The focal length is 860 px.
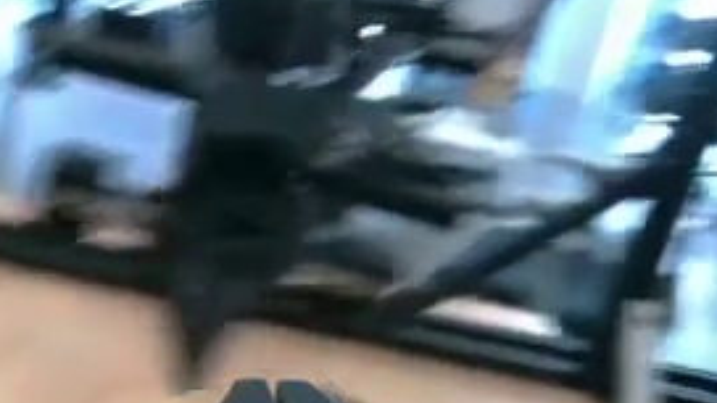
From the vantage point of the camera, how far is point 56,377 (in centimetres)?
64.1

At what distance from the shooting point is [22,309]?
73.1 cm

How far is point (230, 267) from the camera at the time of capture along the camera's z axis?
0.396m

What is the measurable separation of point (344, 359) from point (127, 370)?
8.62 inches

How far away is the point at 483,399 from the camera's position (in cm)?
81.3

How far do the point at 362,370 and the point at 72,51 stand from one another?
0.761 m

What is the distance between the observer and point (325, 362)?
2.623 ft

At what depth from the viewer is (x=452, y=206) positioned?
1227 millimetres

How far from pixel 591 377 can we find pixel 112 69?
0.808 metres

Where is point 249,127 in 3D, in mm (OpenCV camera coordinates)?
(-51, -34, 394)

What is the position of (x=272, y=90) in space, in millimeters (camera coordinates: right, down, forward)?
(-41, -51, 403)

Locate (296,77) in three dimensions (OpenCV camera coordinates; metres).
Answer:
(-0.033, -0.062, 0.439)

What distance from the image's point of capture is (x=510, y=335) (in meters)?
0.929

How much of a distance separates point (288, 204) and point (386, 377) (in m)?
0.418

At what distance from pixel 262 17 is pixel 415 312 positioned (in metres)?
0.505

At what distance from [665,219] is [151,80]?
74.9cm

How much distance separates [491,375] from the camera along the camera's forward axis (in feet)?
2.841

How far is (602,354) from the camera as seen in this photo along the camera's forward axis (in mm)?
879
